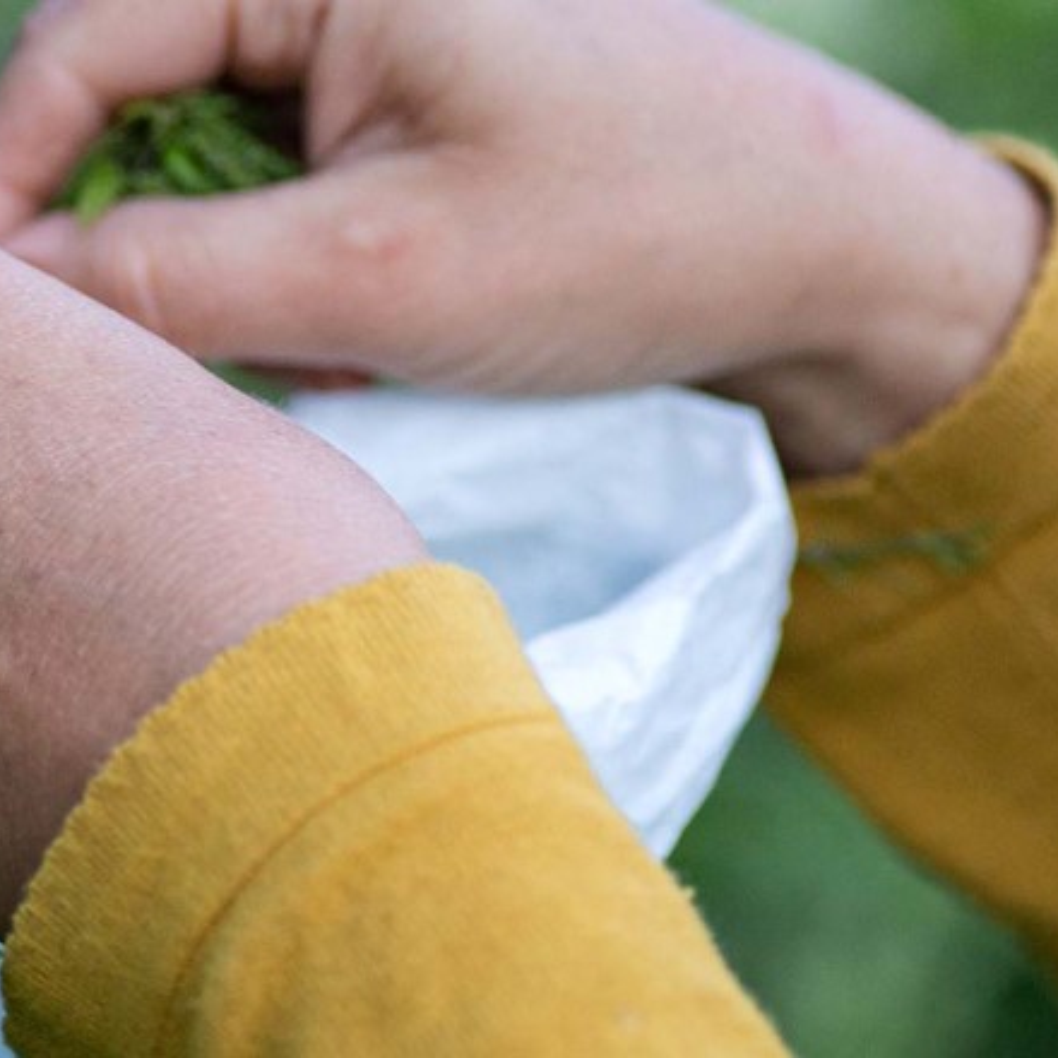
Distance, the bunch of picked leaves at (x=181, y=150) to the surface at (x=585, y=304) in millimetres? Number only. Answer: 76
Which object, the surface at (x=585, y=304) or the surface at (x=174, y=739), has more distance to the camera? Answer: surface at (x=585, y=304)
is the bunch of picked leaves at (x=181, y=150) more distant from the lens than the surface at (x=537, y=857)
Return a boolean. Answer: True
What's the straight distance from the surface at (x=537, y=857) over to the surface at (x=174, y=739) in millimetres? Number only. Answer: 49
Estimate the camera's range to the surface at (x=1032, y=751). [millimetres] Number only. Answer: 572
